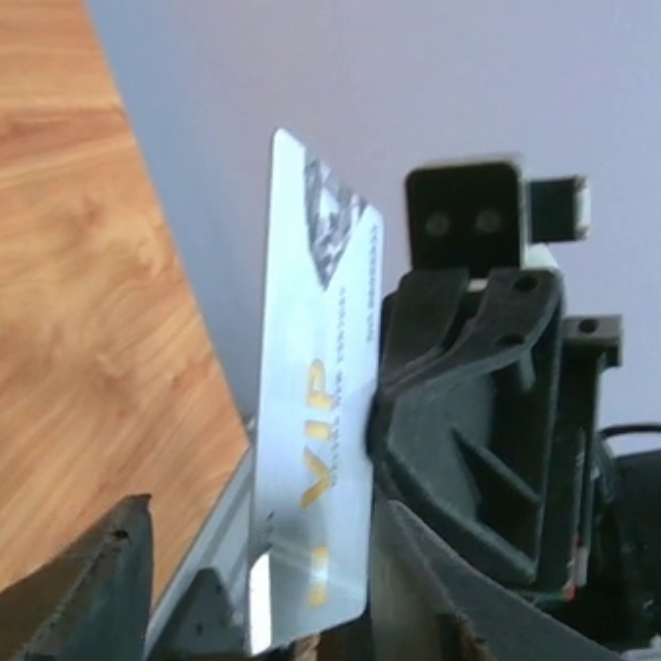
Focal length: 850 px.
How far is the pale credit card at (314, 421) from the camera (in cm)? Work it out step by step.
Actual span ≈ 8.5 cm
Endpoints: (305, 633), (327, 167)
Span in pixels = √((327 - 305)² + (633 - 167)²) = 467 px
Distance from the camera = focal length × actual span / span in pixels = 850 × 8.5 / 467 = 15.5 cm
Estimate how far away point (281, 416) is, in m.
0.142
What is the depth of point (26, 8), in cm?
48.1
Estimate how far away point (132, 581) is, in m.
0.127
